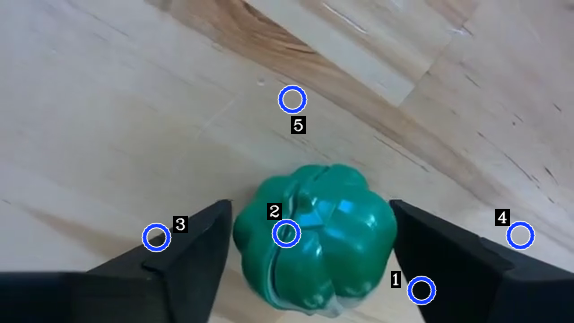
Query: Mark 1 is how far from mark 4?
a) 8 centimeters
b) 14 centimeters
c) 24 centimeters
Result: a)
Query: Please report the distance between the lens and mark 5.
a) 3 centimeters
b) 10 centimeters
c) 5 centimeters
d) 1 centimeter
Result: b)
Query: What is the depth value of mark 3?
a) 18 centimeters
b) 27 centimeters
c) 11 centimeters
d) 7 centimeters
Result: d)
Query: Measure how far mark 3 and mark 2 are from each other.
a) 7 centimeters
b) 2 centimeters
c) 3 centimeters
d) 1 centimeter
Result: c)
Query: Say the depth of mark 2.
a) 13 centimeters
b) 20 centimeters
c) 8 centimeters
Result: c)
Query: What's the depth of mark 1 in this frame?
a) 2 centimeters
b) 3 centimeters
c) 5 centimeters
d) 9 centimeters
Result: d)
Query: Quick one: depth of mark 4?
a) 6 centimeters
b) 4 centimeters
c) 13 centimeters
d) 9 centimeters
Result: c)
